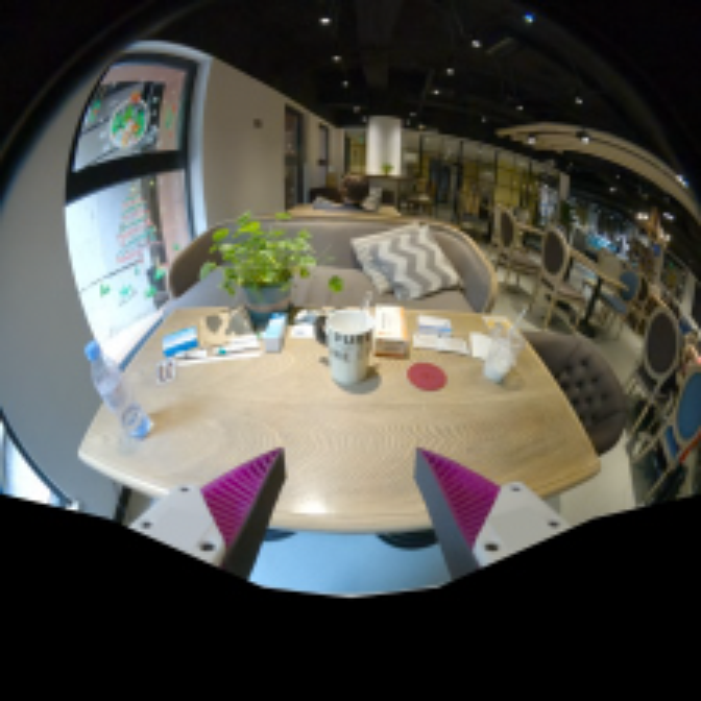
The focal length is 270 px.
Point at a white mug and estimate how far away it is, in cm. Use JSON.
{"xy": [345, 342], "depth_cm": 49.5}
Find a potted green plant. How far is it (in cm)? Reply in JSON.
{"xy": [261, 261], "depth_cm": 62.2}
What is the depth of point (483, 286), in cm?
125.5
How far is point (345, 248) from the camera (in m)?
1.582
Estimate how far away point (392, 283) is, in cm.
139.7
